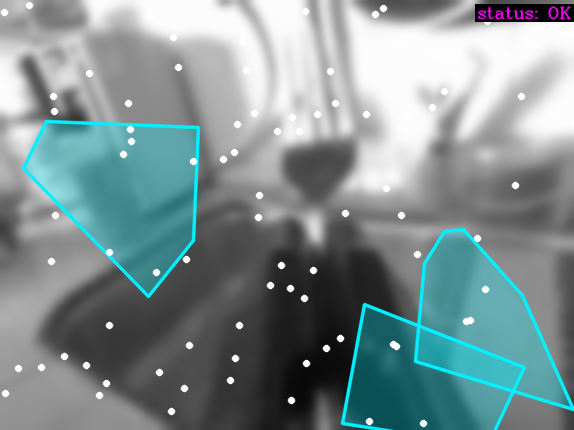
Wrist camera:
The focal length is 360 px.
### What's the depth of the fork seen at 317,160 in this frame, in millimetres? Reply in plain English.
Depth: 121 mm.

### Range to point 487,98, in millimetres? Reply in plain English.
The depth is 413 mm.

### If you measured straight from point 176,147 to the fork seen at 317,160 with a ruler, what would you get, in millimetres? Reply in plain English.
Close to 553 mm.

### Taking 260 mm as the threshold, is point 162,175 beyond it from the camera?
yes

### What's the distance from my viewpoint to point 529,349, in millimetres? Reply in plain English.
Somewhere near 252 mm.

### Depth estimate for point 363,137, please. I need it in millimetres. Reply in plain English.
I'd say 518 mm.

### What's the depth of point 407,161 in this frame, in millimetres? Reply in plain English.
It's roughly 438 mm from the lens.

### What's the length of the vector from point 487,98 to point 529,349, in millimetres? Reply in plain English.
285 mm or so.

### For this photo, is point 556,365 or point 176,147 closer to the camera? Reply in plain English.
Point 556,365 is closest.

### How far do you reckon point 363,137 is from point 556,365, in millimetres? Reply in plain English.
Straight line: 354 mm.

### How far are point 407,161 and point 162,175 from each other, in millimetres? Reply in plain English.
391 mm or so.

